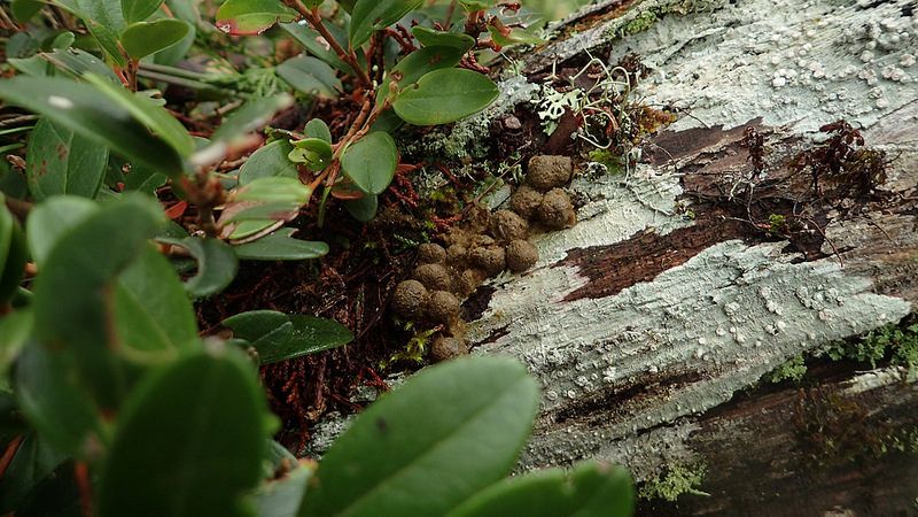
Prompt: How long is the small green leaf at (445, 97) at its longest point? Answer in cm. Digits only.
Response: 1.8

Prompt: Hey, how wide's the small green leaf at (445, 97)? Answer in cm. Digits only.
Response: 0.9

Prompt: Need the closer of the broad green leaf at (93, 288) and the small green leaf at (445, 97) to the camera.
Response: broad green leaf

